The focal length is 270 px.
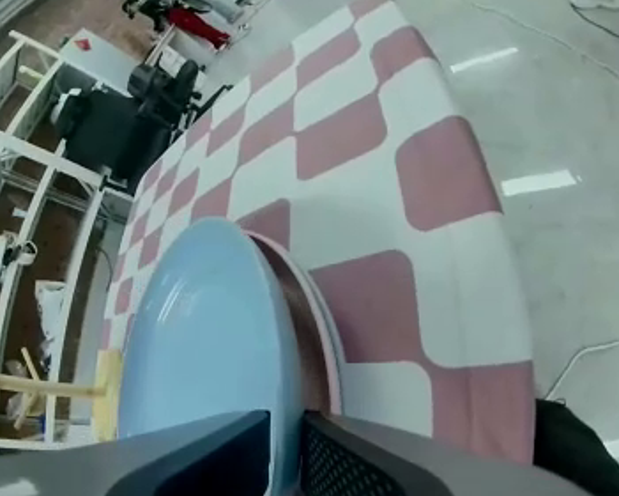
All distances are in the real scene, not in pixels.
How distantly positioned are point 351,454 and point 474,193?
14.0cm

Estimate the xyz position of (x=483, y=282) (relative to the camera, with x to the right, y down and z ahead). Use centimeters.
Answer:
(8.7, 1.5, 12.1)

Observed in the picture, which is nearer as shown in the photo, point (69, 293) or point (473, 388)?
point (473, 388)

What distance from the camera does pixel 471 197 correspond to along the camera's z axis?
0.139 m

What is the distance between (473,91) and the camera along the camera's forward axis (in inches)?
34.51

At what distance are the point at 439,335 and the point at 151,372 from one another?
20.5 cm

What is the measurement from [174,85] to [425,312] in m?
2.434

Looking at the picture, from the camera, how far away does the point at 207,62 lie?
3.261 meters

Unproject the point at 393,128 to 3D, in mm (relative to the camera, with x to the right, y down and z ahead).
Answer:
(62, -88, 189)

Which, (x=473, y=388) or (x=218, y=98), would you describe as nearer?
(x=473, y=388)

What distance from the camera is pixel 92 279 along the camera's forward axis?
198.7 centimetres

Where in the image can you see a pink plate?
(317, 326)

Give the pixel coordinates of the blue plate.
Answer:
(184, 351)

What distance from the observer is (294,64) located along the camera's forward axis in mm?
318

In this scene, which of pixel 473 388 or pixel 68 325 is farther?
pixel 68 325

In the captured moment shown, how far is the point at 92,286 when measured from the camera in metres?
1.971

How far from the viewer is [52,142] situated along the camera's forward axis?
1827 mm

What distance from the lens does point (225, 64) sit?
277.2cm

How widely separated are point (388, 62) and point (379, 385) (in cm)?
25.6
